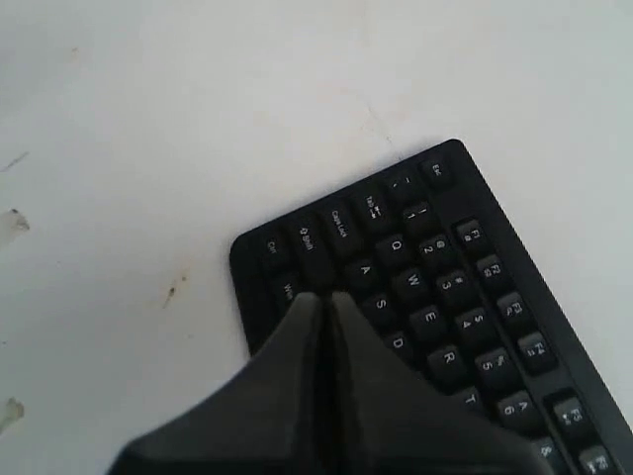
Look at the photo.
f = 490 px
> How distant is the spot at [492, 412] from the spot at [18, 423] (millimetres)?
245mm
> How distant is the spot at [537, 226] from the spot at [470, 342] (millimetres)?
78mm
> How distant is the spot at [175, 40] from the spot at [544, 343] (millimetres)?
292mm
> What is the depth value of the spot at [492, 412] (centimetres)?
21.3cm
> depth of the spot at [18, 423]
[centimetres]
26.6cm
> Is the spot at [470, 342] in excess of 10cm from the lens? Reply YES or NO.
YES
